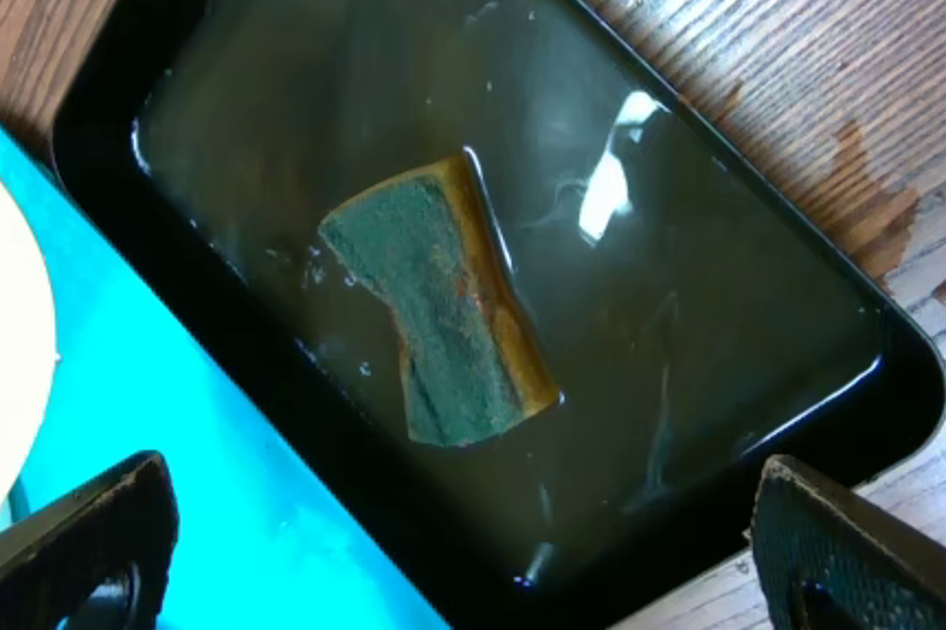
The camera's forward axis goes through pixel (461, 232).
(1) Give the coordinates of the green-and-yellow sponge relative to where the fingertips meet when the gripper is closed, in inches, camera axes x right, y up, z backward.
Solution: [-0.4, 0.1, -5.9]
